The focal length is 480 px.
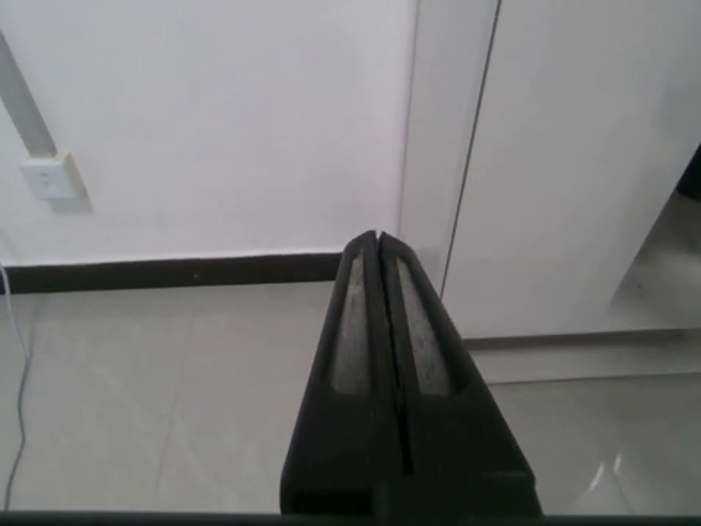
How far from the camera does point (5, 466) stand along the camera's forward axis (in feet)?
2.154

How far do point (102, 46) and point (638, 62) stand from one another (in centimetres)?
60.7

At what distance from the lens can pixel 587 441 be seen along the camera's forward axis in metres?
0.710

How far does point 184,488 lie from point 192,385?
0.519 feet

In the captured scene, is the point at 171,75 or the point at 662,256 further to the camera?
the point at 662,256

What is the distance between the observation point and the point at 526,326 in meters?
0.653

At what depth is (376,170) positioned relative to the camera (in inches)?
29.92

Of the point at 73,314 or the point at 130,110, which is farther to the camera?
the point at 73,314

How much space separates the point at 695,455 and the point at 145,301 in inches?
35.99

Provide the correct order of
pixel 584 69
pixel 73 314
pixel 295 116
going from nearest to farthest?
pixel 584 69, pixel 295 116, pixel 73 314

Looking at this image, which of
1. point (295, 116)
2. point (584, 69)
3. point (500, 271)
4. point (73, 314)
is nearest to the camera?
point (584, 69)

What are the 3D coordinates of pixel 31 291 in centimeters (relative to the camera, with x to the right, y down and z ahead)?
(-57.7, 5.1, 84.5)

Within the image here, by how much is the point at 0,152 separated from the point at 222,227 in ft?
1.101

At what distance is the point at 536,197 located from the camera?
502 mm

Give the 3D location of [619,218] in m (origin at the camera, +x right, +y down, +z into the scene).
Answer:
(0.299, -0.050, 0.536)

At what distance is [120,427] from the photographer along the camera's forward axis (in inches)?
27.54

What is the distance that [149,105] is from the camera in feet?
2.170

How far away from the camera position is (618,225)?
0.545 m

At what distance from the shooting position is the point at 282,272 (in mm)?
868

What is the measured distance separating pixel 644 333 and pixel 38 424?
0.983 m

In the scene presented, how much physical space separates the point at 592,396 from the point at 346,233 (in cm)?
47.7

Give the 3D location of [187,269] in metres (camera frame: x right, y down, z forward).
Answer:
(-0.291, 0.011, 0.846)

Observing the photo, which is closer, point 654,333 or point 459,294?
point 459,294
